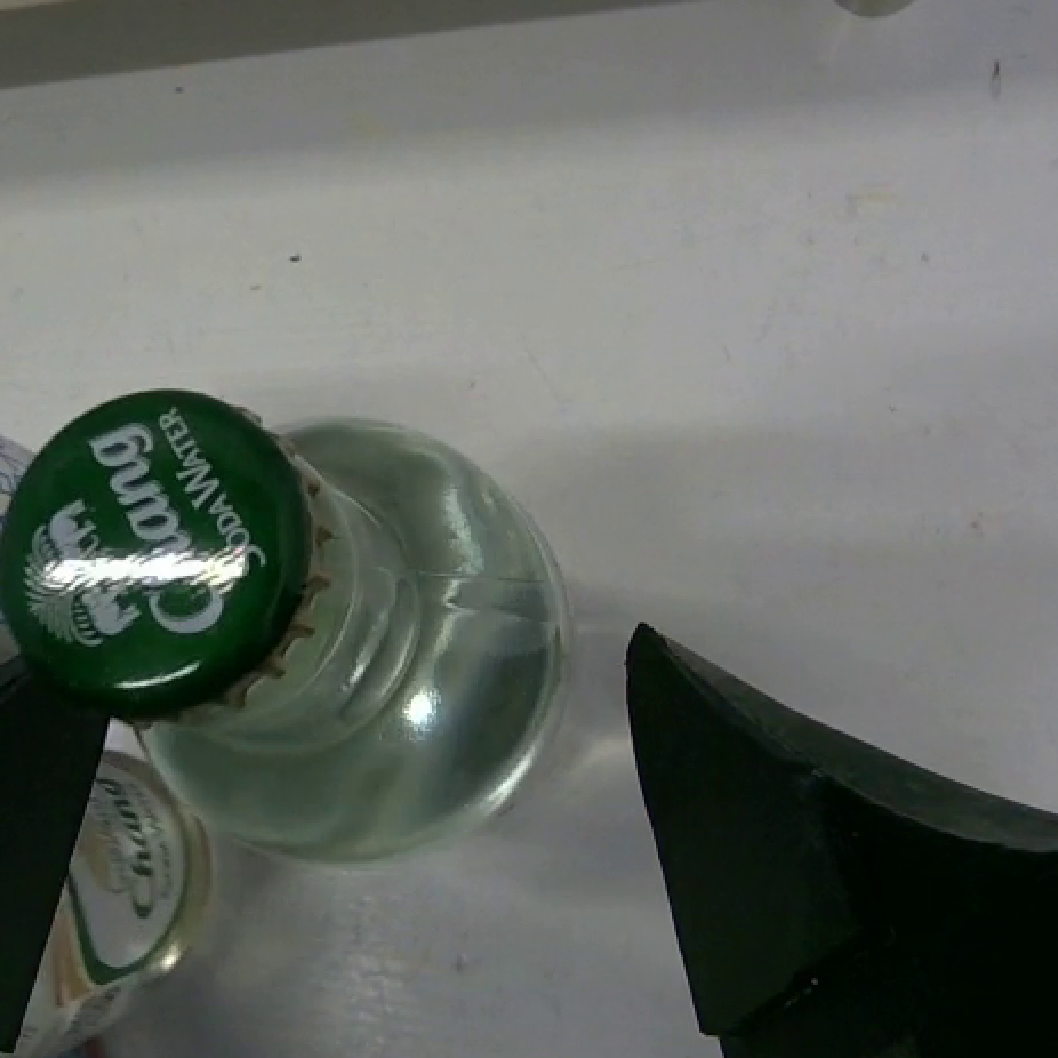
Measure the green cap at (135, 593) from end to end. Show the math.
Physical size ≈ 2.5 cm
Edge pixels: (84, 696), (229, 406)
Apparent size = √((229 - 84)² + (696 - 406)²) = 324 px
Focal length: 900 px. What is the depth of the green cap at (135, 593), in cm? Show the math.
Depth = focal length × physical size / apparent size = 900 × 2.5 / 324 = 6.9 cm
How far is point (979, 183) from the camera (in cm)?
23.0
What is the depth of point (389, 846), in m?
0.12
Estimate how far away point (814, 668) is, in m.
0.21
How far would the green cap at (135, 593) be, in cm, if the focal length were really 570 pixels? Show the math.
Depth = focal length × physical size / apparent size = 570 × 2.5 / 324 = 4.4 cm
